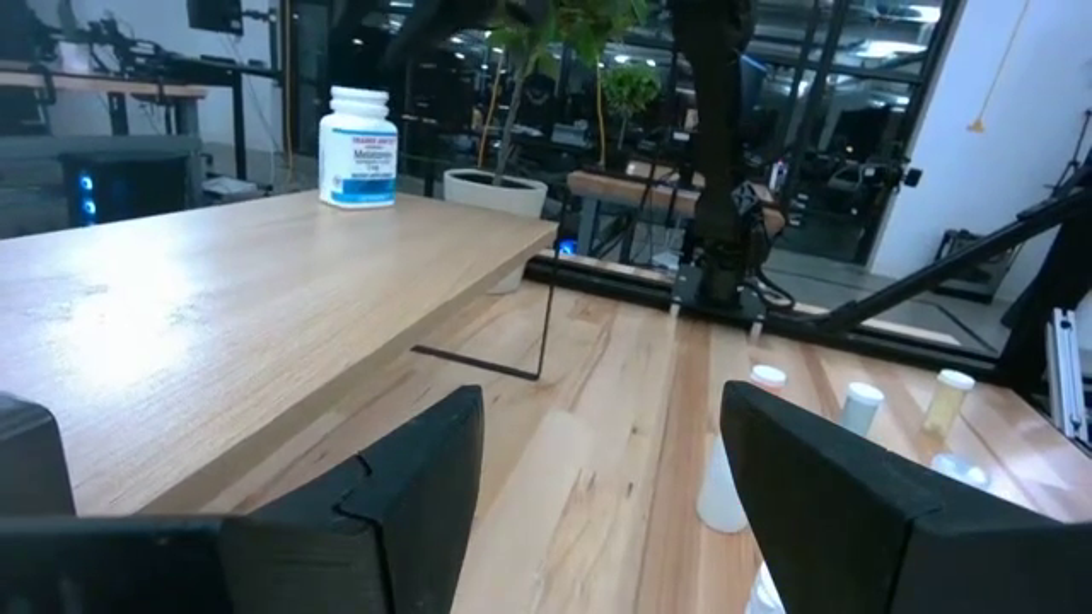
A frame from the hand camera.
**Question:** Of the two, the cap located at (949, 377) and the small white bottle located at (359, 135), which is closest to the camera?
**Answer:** The small white bottle

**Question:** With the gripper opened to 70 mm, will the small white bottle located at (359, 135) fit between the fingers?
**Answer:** Yes

